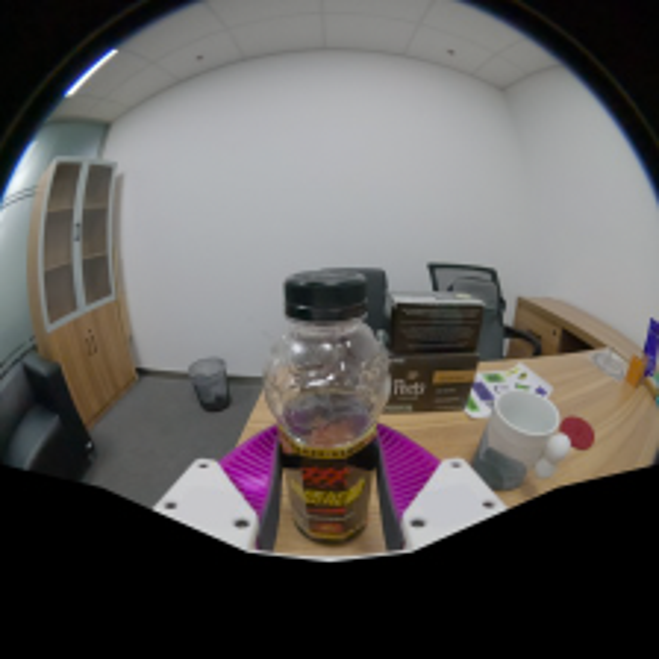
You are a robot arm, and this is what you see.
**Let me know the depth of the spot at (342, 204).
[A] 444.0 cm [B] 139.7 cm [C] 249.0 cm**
[B]

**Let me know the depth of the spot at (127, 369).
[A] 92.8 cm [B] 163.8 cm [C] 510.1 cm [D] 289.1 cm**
[B]

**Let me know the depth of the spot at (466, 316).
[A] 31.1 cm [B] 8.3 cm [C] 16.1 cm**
[A]

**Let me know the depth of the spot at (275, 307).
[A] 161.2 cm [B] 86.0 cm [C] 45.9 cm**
[A]

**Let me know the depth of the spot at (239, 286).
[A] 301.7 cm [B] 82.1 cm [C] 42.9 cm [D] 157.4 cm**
[D]

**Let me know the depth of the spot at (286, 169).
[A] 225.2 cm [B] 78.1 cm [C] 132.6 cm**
[C]

